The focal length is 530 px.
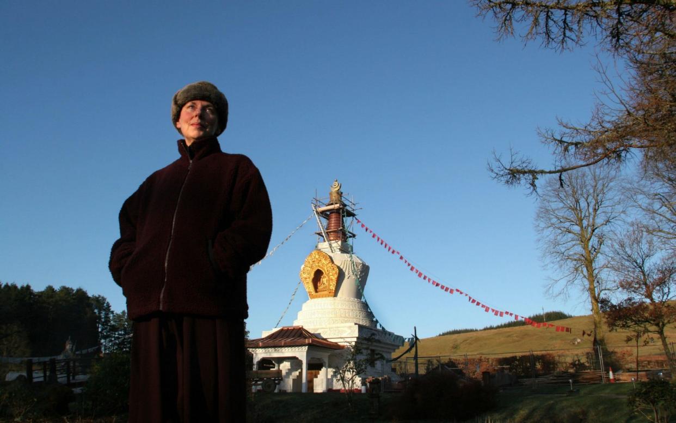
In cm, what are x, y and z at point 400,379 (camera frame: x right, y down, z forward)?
(307, 818, 2591)

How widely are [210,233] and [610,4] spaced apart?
5318 mm

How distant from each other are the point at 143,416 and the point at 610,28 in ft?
21.1

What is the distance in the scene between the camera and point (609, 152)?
7066 mm

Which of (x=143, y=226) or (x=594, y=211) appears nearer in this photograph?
(x=143, y=226)

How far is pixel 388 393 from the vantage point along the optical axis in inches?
784

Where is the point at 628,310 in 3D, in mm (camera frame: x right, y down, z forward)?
(11207, 3813, 20453)

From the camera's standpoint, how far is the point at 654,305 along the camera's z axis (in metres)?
20.0

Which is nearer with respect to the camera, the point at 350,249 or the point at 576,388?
the point at 576,388

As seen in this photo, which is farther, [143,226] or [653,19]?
[653,19]

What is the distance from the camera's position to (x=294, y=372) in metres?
23.5

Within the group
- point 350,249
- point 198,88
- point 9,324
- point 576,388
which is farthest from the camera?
point 9,324

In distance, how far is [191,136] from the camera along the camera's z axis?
3748 mm

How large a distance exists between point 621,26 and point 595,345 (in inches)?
814

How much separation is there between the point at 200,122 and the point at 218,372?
5.63 ft

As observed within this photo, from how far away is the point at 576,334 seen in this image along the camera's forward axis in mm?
52875

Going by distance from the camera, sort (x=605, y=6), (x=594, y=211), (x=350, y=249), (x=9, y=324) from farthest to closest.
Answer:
(x=9, y=324)
(x=350, y=249)
(x=594, y=211)
(x=605, y=6)

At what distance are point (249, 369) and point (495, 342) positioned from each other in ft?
147

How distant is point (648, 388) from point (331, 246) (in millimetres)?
21234

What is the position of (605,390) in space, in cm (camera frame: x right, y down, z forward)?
(838, 559, 1661)

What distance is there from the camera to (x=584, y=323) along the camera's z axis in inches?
2270

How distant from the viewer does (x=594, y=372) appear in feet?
70.0

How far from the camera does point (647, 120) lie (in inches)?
260
